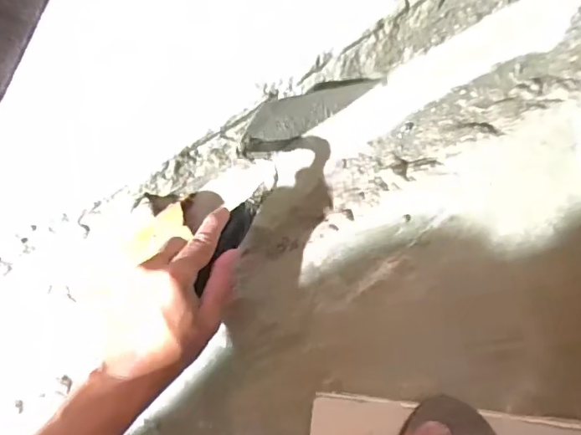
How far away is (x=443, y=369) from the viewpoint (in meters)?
0.461

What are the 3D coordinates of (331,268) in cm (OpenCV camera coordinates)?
(3.9, 4.8, 47.1)

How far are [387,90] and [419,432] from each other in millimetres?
334

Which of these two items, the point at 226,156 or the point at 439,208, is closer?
the point at 439,208

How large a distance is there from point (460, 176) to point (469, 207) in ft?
0.100

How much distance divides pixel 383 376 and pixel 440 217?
0.514 feet

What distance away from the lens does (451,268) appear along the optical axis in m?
0.468

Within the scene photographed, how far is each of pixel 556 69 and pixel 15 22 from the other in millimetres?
529

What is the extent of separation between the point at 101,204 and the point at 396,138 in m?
0.306

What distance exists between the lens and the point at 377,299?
0.470 meters

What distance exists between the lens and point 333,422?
17.85 inches

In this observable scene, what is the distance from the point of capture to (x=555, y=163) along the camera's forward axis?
1.521 feet

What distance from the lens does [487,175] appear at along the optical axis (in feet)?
1.542

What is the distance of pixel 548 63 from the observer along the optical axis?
20.19 inches

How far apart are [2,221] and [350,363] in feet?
1.177

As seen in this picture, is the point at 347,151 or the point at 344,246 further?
the point at 347,151

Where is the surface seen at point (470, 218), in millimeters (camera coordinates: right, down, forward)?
(168, 1, 467)

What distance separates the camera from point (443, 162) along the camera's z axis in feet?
1.573

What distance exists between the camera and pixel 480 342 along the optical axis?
0.461 m

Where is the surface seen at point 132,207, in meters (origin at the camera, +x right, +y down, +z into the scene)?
(-0.157, -0.010, 0.498)

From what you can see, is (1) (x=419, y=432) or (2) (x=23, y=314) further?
(2) (x=23, y=314)
